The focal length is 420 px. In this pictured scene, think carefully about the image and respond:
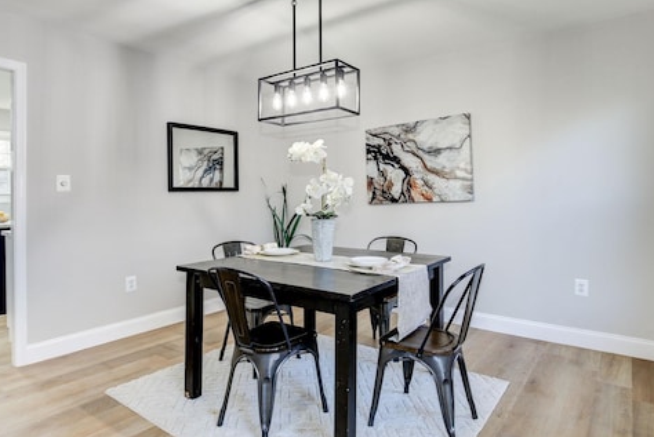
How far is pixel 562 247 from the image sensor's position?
3.09 m

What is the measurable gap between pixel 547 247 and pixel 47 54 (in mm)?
3892

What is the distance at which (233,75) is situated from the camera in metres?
4.18

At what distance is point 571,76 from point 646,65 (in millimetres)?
437

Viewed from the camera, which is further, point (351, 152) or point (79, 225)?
point (351, 152)

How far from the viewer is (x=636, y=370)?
8.73 ft

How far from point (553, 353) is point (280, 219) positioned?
2.87 meters

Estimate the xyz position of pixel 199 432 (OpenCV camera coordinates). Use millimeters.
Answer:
(-600, 1006, 2080)

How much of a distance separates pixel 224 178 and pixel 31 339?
6.49 feet

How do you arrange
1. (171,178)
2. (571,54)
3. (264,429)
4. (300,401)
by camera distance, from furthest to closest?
(171,178), (571,54), (300,401), (264,429)

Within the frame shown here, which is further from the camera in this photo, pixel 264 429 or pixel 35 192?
pixel 35 192

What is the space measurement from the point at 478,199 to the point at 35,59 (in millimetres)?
3436

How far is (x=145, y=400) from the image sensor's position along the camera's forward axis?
2.40 m

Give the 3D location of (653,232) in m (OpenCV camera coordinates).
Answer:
(2.15, 0.09, 2.73)

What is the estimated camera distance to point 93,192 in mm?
3278

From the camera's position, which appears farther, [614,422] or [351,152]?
[351,152]

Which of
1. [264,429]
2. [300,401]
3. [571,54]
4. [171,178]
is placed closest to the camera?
[264,429]

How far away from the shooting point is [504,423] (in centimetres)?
210

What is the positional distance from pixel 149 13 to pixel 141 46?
732mm

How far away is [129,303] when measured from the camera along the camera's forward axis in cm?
353

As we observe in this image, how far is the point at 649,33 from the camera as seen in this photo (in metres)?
2.67

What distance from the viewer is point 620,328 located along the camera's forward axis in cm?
291

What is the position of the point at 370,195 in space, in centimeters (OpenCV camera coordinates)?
(42, -23, 404)
